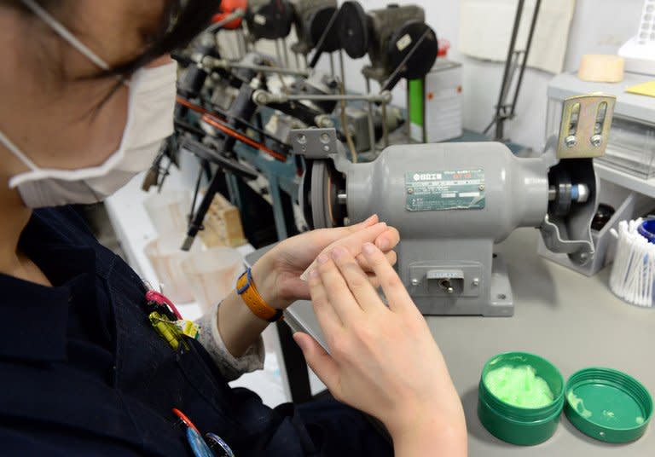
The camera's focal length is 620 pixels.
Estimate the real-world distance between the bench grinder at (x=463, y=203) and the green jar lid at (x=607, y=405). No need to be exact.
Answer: About 24 centimetres.
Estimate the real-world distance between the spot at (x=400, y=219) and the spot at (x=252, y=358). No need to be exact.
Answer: About 25 centimetres.
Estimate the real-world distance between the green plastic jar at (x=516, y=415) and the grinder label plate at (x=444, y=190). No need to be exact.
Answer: About 23 centimetres.
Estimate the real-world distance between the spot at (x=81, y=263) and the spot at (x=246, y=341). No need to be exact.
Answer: About 24 centimetres.
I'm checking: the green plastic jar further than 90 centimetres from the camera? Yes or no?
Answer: No.
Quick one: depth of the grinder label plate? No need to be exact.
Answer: About 66 centimetres.
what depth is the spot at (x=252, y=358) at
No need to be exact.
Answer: About 76 centimetres.
